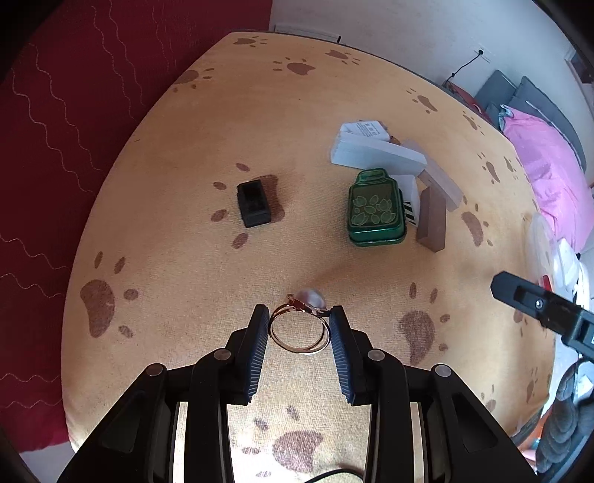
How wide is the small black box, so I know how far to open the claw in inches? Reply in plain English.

The real-world width of the small black box is close to 0.8 inches.

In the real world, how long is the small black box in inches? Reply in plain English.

Taking its longest dimension, the small black box measures about 1.2 inches.

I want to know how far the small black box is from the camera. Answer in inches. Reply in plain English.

The camera sees the small black box at a depth of 5.8 inches.

